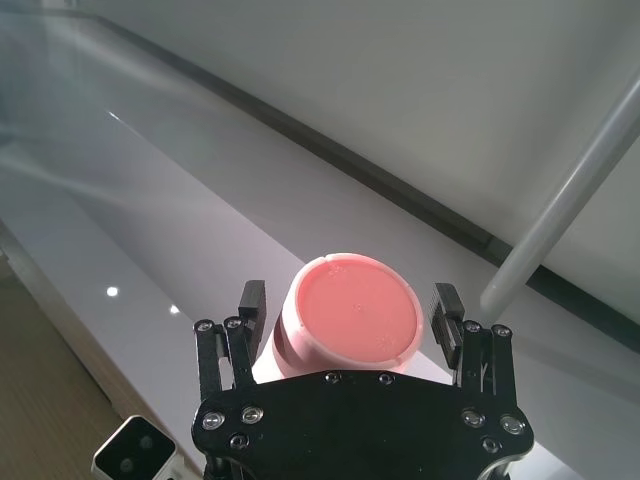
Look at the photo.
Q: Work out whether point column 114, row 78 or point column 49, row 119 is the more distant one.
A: point column 49, row 119
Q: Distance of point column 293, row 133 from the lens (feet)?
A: Looks like 3.9 ft.
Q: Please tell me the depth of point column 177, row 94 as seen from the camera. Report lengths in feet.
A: Its depth is about 4.0 ft.
